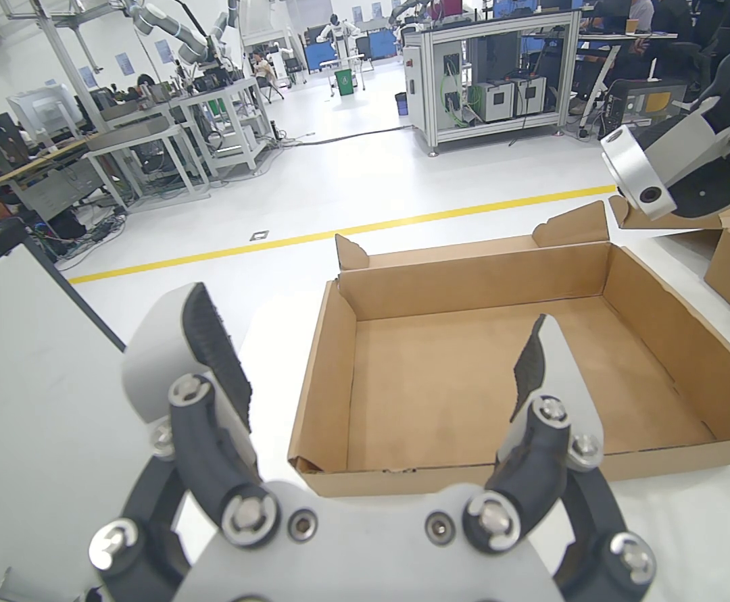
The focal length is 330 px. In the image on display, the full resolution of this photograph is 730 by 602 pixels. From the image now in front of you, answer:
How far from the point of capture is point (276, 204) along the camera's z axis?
8.848 ft

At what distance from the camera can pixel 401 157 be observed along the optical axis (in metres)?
2.95

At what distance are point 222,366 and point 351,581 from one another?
0.216 feet

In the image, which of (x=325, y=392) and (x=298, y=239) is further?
(x=298, y=239)

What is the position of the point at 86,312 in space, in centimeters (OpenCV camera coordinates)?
(-41.7, 1.7, 47.0)

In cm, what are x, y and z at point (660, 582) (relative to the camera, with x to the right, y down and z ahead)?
(18.4, 17.6, 17.5)

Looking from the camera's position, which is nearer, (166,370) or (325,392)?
(166,370)

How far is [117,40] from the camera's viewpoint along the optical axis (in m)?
3.84

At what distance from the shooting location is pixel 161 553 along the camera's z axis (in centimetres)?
6.2

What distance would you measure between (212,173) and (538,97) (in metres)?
3.24

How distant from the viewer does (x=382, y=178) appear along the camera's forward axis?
2.67 metres

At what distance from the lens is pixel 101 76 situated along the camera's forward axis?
3922 millimetres

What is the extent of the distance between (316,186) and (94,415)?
8.639 ft

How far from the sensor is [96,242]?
2.91 metres

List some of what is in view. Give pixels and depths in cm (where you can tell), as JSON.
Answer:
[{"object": "box", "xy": [468, 276], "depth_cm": 36.7}, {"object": "ring", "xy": [628, 166]}]

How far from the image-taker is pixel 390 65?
5462 millimetres

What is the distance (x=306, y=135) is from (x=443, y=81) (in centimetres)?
196.1

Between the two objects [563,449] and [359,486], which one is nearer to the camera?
[563,449]
